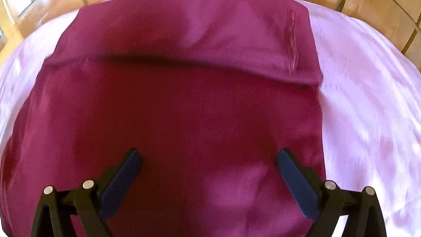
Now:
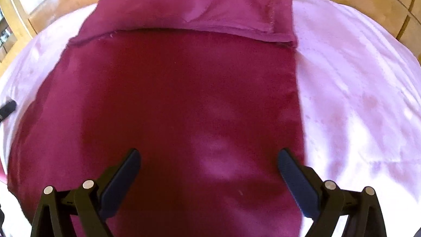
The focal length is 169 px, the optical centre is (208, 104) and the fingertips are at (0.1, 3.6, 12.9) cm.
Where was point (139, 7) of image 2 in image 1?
[121, 21]
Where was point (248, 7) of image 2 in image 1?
[262, 30]
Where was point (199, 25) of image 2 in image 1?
[200, 55]
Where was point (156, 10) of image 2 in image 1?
[142, 28]
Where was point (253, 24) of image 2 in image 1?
[271, 57]
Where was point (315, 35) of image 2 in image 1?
[335, 63]
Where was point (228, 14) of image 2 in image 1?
[237, 40]
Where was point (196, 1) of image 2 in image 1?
[193, 17]
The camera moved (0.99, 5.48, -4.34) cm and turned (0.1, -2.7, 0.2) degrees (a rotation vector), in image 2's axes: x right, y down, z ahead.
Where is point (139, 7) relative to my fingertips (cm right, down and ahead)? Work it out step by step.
Same point in image 1: (121, 21)
Lens distortion: too large to triangulate
Depth by eye ≈ 23.3 cm
Right of the camera ≈ -11.7 cm
Down from the camera ≈ -16.5 cm
From the fingertips = (right, down, depth) - fingertips = (-11.7, -16.5, 23.3) - (0.1, 3.6, 12.9) = (-11.8, -20.1, 10.4) cm
Is that point where the fingertips would close? no
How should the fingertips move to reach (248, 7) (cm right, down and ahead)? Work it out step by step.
Same point in image 1: (262, 30)
Lens distortion: large, but it has little effect on this depth
Without the rotation = (262, 30) rotated by (-0.1, 2.7, -0.2) degrees = (271, 29)
Parallax in x = 271 - 248 = 23 px
Pixels from centre = 271 - 208 = 63 px
Depth = (focal length · move right - pixels from centre · move ahead) / parallax = (169 · 0.99 - 63 · (-4.34)) / 23 = (167.31 - (-273.42)) / 23 = 440.73 / 23 = 19.2 cm
Right of the camera ≈ 5.3 cm
Down from the camera ≈ -12.9 cm
From the fingertips = (right, down, depth) - fingertips = (5.3, -12.9, 19.2) - (0.1, 3.6, 12.9) = (5.2, -16.5, 6.3) cm
Is that point where the fingertips would close? no
